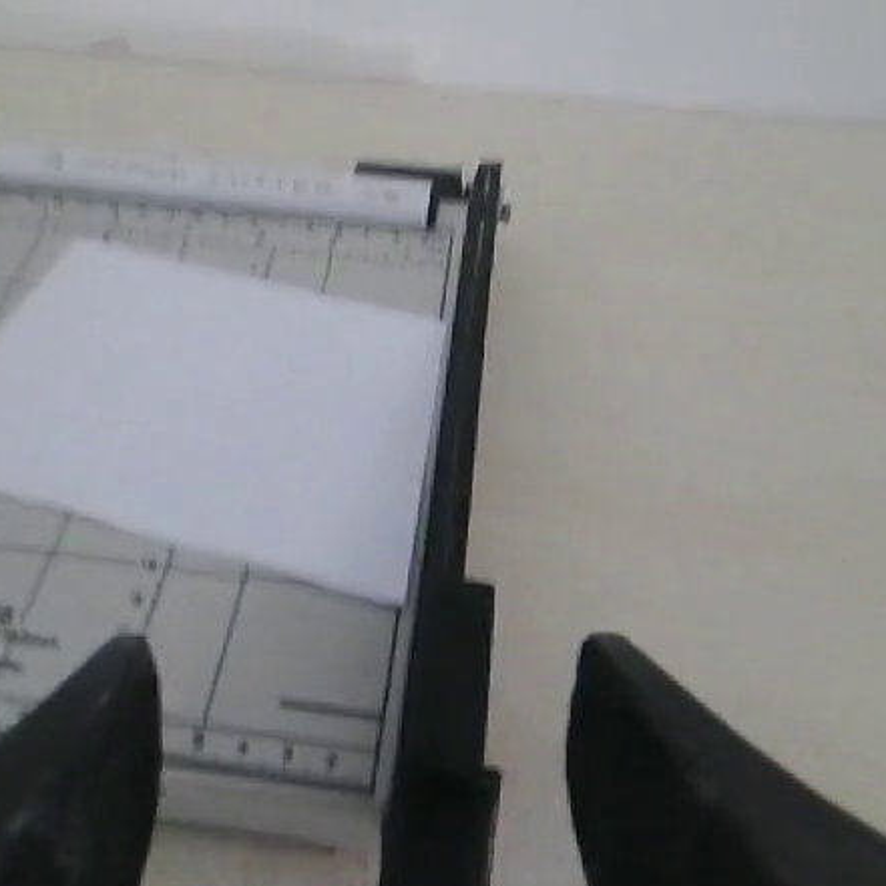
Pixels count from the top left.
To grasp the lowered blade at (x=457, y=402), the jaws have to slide right.
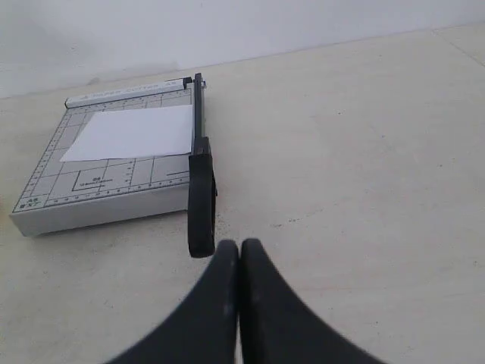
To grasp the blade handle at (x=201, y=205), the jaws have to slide left.
